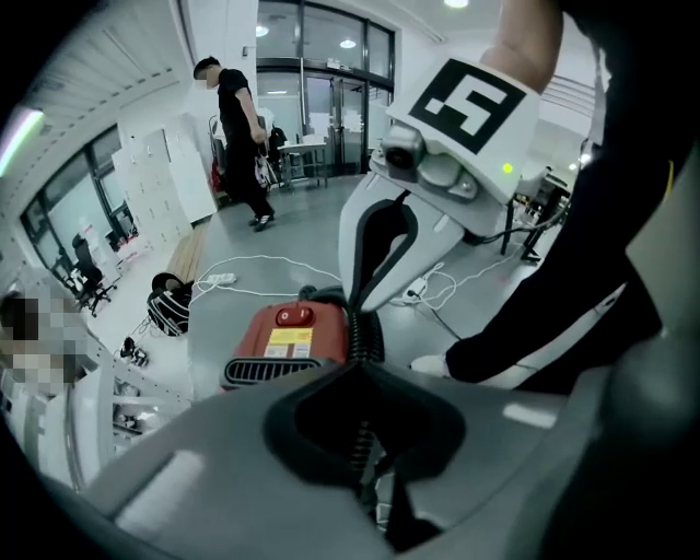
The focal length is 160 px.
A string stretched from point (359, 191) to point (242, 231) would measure one hundred eighty-three centimetres.
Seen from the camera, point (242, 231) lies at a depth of one hundred forty-eight centimetres.
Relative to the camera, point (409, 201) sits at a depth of eleven centimetres.
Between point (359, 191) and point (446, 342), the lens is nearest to point (359, 191).
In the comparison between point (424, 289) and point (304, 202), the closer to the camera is point (424, 289).
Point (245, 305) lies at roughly seventy-six centimetres from the camera.
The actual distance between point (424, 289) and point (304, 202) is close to one hundred ninety-four centimetres.
